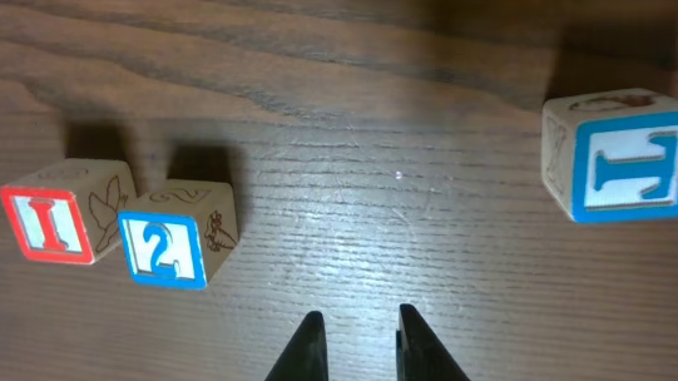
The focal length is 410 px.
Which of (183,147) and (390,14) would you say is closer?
(390,14)

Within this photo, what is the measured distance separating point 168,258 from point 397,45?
10.7cm

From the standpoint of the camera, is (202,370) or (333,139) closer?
(333,139)

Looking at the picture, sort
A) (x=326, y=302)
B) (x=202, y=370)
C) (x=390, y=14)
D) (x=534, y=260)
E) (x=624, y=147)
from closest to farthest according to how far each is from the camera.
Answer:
1. (x=624, y=147)
2. (x=390, y=14)
3. (x=534, y=260)
4. (x=326, y=302)
5. (x=202, y=370)

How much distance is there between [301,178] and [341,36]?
5.3 cm

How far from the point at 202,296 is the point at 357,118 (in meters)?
0.111

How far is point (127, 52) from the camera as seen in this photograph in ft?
0.488

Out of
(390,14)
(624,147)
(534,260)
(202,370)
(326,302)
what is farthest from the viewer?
(202,370)

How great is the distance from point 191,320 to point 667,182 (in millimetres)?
194

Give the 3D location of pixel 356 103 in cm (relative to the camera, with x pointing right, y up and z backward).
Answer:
(0.6, 3.0, -14.2)

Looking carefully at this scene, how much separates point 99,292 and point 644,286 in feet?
0.782

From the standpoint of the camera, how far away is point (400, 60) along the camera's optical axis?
0.134 m

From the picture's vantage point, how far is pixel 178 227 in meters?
0.139

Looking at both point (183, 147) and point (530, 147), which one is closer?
point (530, 147)

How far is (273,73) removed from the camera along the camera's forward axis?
14.3cm

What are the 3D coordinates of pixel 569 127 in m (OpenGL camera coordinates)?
(0.062, 0.017, -0.108)

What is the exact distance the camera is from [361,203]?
0.156 meters

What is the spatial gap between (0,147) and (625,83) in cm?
23.9

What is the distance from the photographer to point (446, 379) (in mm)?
62

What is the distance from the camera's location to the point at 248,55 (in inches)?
5.59

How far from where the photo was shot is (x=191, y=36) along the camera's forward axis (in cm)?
14.3

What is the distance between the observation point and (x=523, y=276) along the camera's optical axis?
157mm

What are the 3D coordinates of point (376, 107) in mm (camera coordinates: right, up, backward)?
(13, 29, -141)
